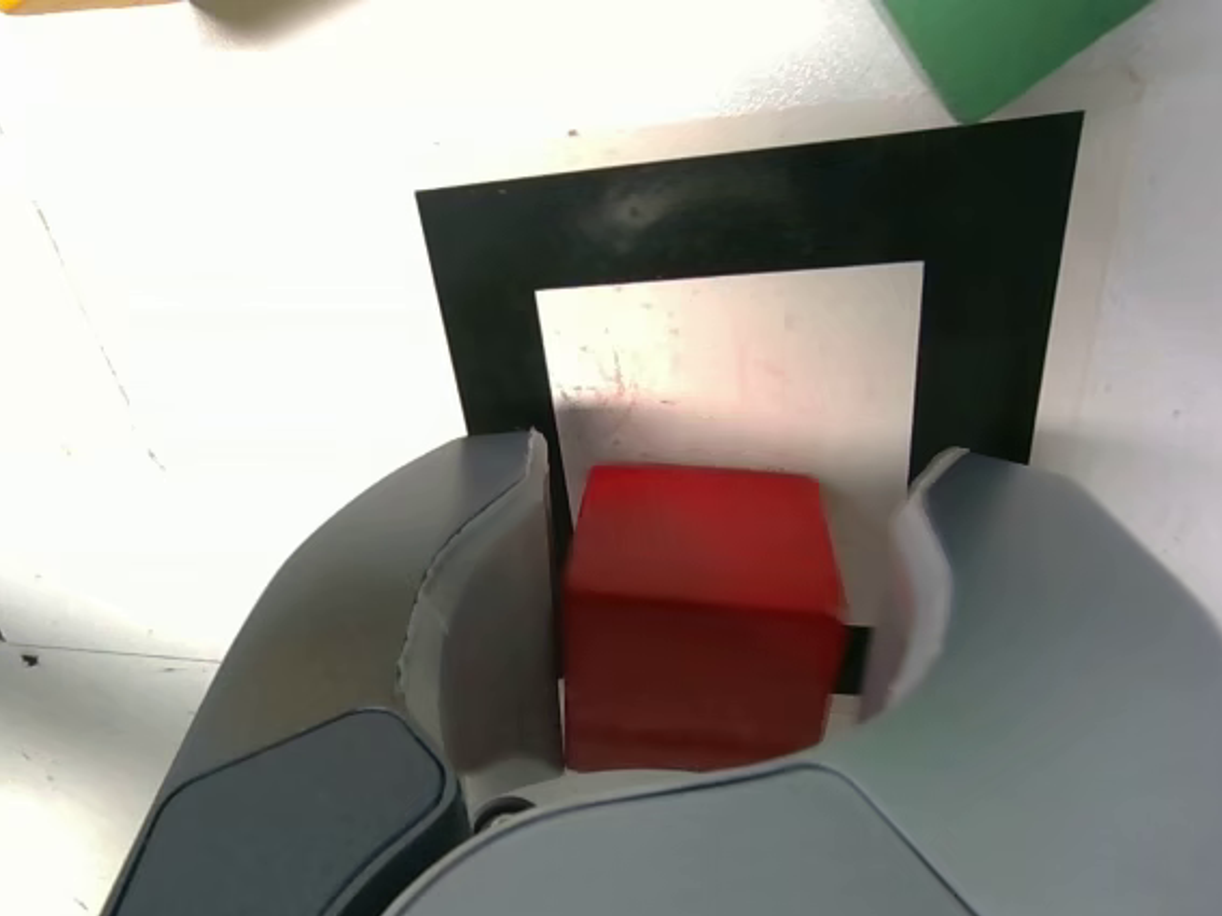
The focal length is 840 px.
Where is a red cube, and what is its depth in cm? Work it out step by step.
Location: (703, 598)
Edge pixels: (563, 619), (839, 614)
Apparent size = sqrt((839 - 563)^2 + (619 - 614)^2) = 276 px
True size ≈ 3.8 cm
Depth = focal length * true size / apparent size = 840 * 3.8 / 276 = 11.6 cm
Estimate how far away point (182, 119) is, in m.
0.144
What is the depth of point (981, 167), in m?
0.116
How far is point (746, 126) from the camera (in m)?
0.121
